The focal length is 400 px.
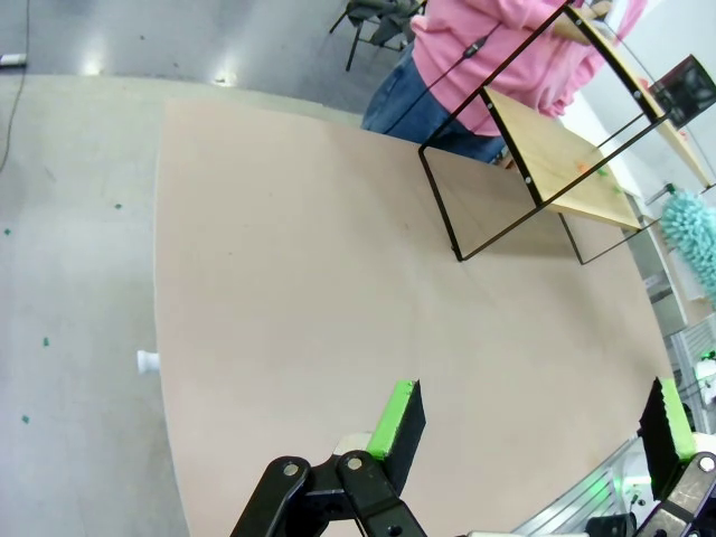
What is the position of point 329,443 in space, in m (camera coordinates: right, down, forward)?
(-0.040, 0.166, 0.414)

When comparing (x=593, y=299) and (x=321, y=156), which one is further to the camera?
(x=593, y=299)

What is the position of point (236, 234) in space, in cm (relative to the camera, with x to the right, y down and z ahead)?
(-15.4, -6.6, 46.1)

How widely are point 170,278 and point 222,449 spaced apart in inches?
6.87

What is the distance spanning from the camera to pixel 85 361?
37.80 inches

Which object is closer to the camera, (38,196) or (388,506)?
(388,506)

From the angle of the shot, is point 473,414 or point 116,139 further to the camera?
point 116,139

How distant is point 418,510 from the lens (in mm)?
428

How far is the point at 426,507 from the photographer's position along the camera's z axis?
437 millimetres

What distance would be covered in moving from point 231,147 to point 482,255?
0.48 m

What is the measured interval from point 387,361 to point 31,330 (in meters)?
1.05

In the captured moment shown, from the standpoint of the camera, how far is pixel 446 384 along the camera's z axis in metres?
0.55

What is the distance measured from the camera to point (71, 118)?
3.929 ft

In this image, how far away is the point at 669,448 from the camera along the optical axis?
8.9 cm

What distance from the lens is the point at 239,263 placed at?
0.45 meters

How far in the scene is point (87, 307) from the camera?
102.7 cm

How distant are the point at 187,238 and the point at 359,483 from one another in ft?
1.28

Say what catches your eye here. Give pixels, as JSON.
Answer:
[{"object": "shelf", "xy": [561, 168]}]
